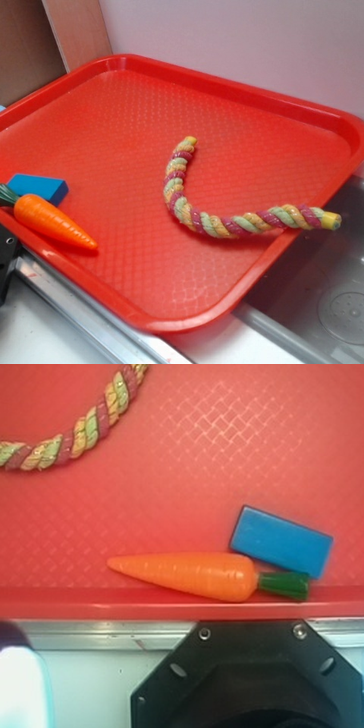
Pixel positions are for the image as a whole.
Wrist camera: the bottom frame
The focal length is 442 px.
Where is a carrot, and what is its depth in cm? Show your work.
Location: (194, 575)
Edge pixels: (131, 577), (306, 577)
Size in the image = 306 - 131 = 175 px
True size ≈ 11.0 cm
Distance from the camera = focal length × true size / size in the image = 442 × 11.0 / 175 = 27.8 cm
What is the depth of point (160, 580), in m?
0.276
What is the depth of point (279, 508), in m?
0.294
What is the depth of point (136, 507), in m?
0.291
